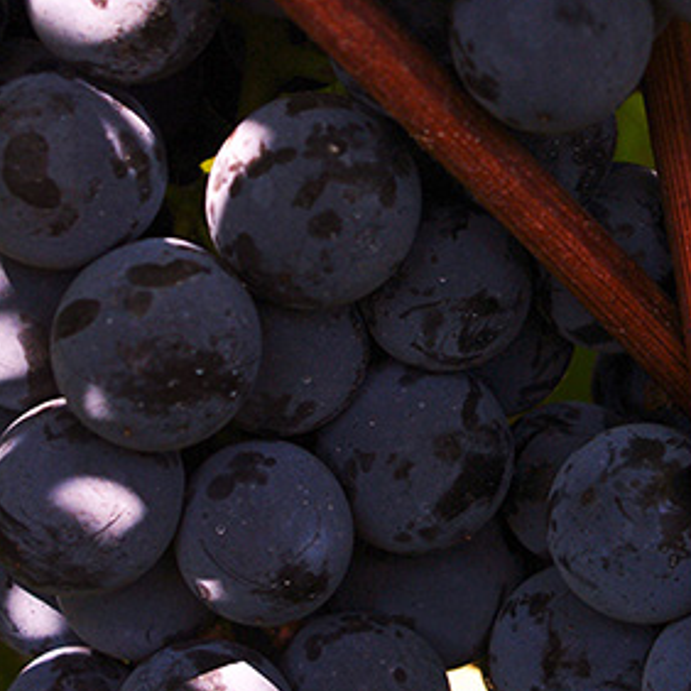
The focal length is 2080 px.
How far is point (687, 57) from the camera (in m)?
0.173
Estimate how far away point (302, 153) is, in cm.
16.5
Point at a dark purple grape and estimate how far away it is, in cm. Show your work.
Location: (314, 202)
Edges: (309, 307), (317, 94)
Span in pixels = √((317 - 309)² + (307 - 94)²) = 213 px
Physical span ≈ 1.7 cm
Depth = focal length × physical span / span in pixels = 2080 × 1.7 / 213 = 16.6 cm
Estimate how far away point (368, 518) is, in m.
0.179
